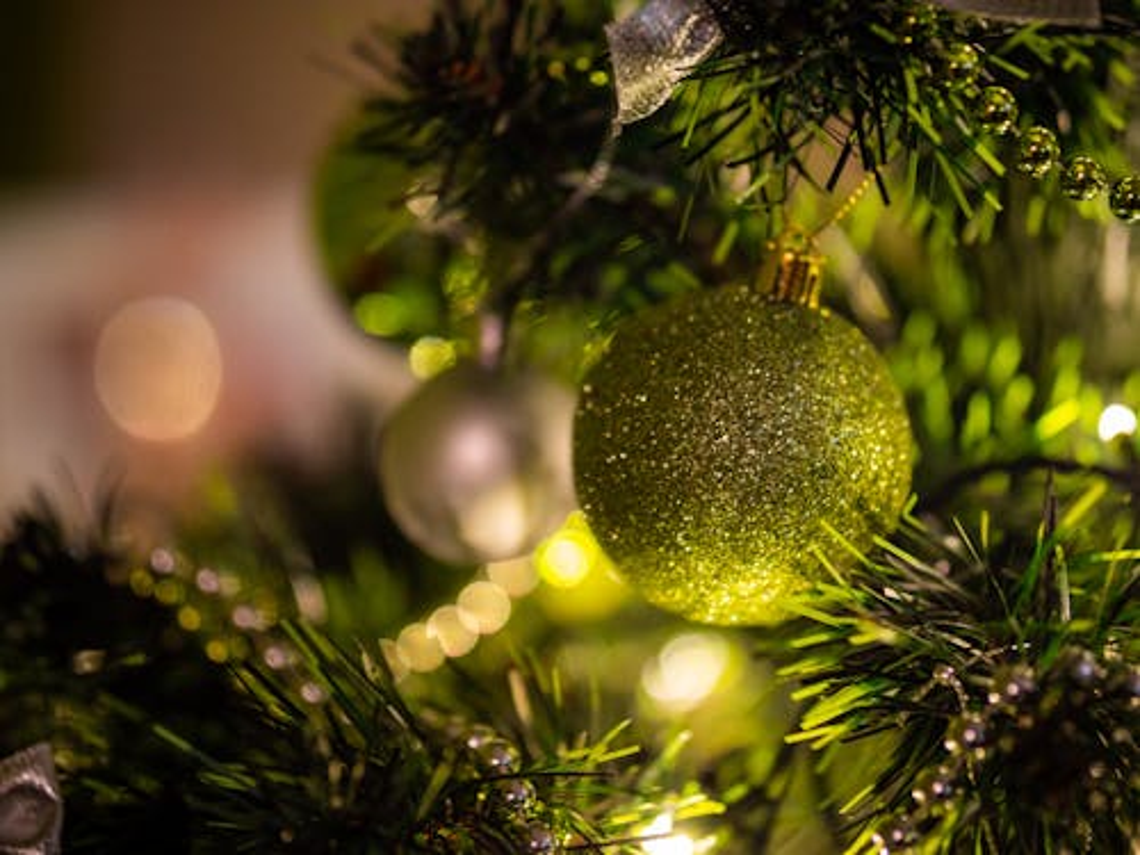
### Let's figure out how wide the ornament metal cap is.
1.0 centimetres

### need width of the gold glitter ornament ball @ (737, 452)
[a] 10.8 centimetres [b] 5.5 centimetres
[b]

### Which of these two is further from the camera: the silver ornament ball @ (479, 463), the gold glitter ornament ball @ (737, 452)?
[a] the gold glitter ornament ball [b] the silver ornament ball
[b]

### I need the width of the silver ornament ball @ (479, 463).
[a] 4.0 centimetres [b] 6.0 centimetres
[a]

